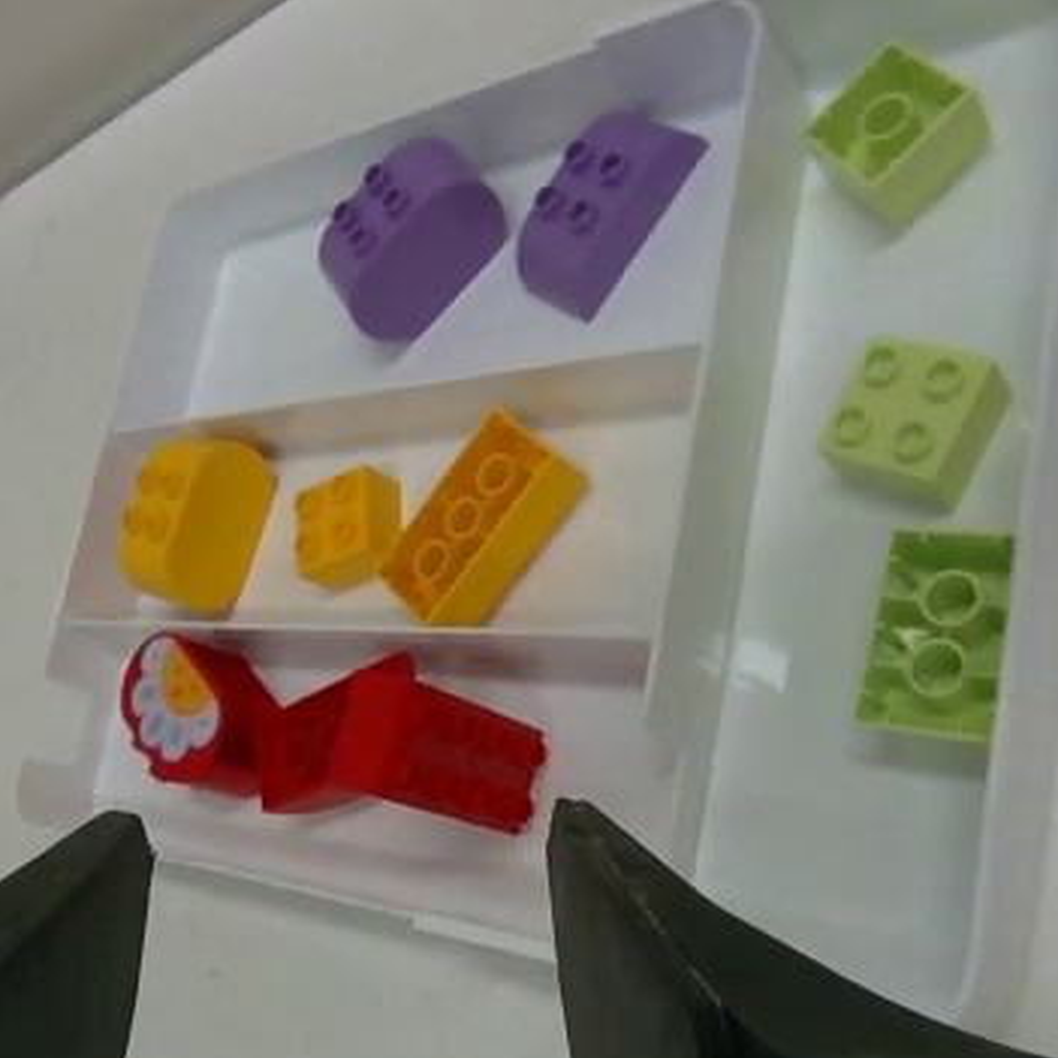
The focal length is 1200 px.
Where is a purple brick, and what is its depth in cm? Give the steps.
Pixel: (414, 233)
Edges: (343, 301), (476, 168)
Span in pixels = sqrt((476 - 343)**2 + (301 - 168)**2) = 188 px
Real span ~ 6.0 cm
Distance = focal length * real span / span in pixels = 1200 * 6.0 / 188 = 38.3 cm
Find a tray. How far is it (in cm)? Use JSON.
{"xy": [836, 821], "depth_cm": 28.7}
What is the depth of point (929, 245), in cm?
30.9
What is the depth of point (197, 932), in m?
0.422
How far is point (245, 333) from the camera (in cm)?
48.9
